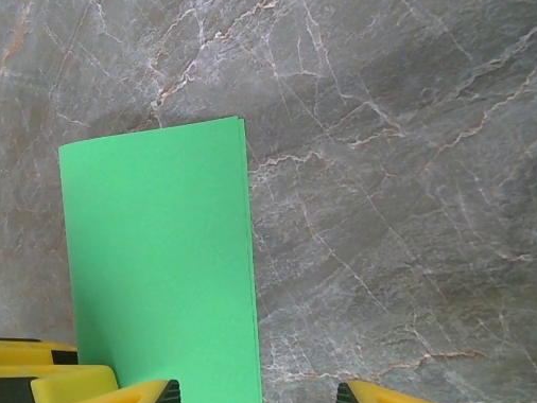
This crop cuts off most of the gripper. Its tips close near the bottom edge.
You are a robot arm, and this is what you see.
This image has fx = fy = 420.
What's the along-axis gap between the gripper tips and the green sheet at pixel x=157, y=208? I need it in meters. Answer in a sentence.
The gripper's remaining advance to be level with the green sheet at pixel x=157, y=208 is 0.08 m.
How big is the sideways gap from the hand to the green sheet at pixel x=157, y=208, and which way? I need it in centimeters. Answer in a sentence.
The left/right displacement of the green sheet at pixel x=157, y=208 relative to the tool tip is 4 cm to the left.
